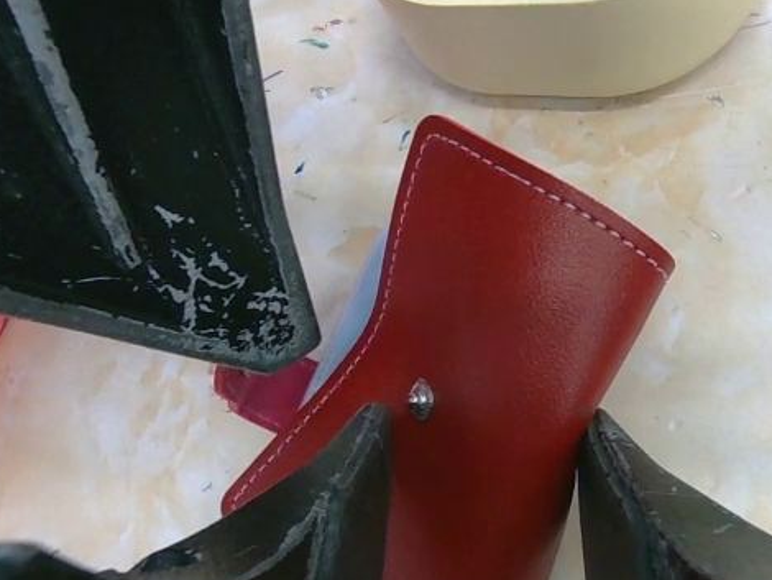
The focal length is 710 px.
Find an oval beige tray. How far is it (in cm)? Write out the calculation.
Position in the image: (606, 43)
Edge pixels: (393, 18), (744, 18)
Size in pixels = 744 - 393 = 351 px
Actual size ≈ 8.4 cm
Depth = focal length × actual size / size in pixels = 710 × 8.4 / 351 = 17.0 cm
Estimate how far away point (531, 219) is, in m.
0.131
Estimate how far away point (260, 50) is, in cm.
22.9
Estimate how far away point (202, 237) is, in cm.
10.5
